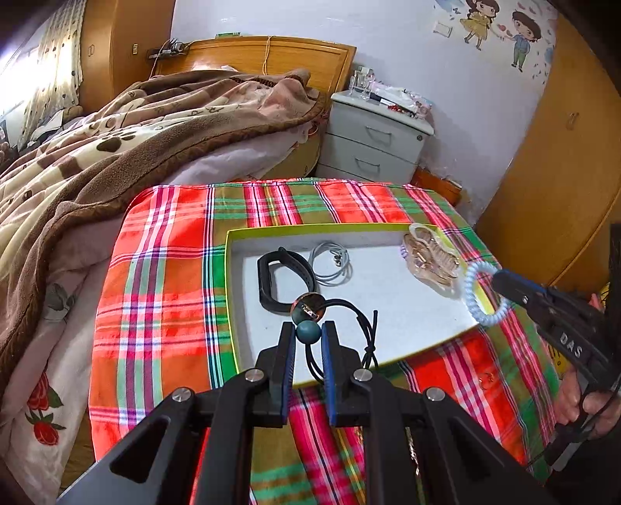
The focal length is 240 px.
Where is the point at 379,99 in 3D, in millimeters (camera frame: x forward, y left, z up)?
(802, -310, 713)

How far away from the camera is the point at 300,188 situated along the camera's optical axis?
34.3 cm

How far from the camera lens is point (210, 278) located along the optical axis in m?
0.219

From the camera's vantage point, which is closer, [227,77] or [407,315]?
[407,315]

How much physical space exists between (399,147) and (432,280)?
0.726 m

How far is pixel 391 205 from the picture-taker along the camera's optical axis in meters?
0.361

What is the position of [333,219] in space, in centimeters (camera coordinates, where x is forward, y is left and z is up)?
(30.2, -3.4, 6.1)

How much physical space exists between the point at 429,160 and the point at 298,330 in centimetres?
121.9

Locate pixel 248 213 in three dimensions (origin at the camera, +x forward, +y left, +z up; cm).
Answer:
(28.7, 7.4, 6.7)

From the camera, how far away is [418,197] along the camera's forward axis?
0.411 meters

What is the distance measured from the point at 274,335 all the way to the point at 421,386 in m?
0.142

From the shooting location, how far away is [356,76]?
2.358 feet

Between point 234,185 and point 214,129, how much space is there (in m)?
0.269

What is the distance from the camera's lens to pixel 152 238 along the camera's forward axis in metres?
0.229

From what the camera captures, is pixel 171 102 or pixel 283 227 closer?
pixel 283 227

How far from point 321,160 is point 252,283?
0.832 meters

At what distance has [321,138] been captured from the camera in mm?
854

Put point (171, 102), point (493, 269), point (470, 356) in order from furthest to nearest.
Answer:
1. point (171, 102)
2. point (470, 356)
3. point (493, 269)

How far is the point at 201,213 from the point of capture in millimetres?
266

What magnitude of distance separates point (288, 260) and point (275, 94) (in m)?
0.751

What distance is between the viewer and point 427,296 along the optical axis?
9.91 inches

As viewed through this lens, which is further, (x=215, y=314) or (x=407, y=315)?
(x=407, y=315)

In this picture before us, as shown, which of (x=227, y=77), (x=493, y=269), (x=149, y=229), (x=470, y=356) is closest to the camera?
(x=493, y=269)
